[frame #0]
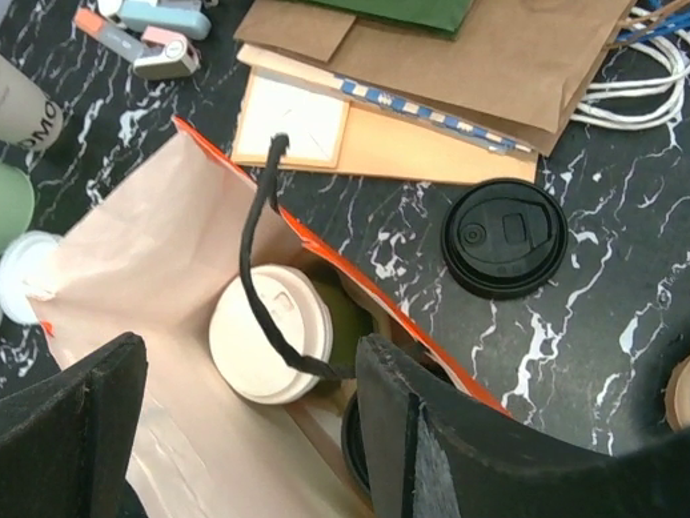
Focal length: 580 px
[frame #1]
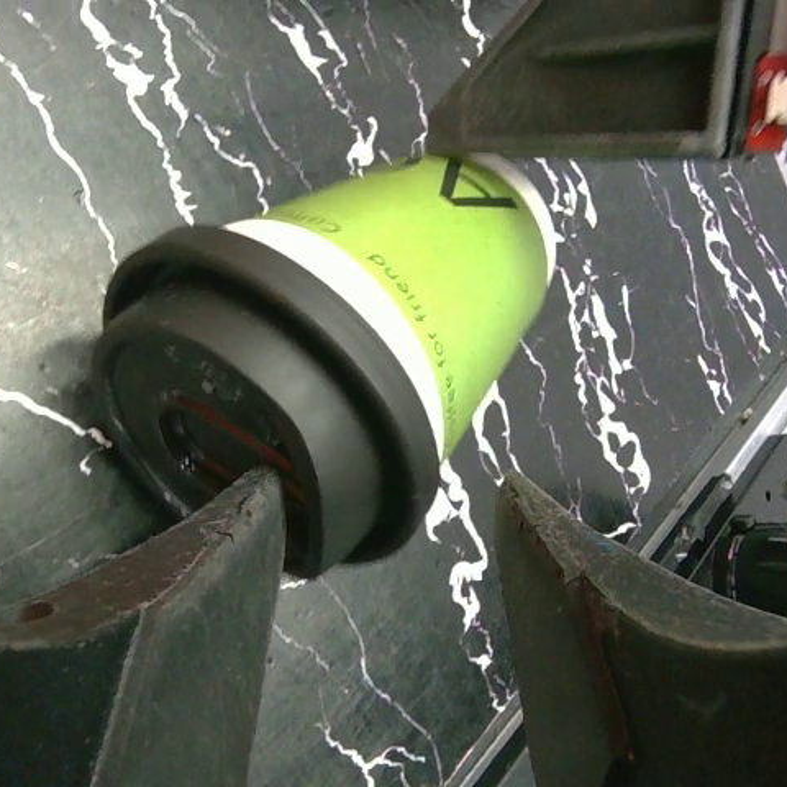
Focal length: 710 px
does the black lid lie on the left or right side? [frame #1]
left
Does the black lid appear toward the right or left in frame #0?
right
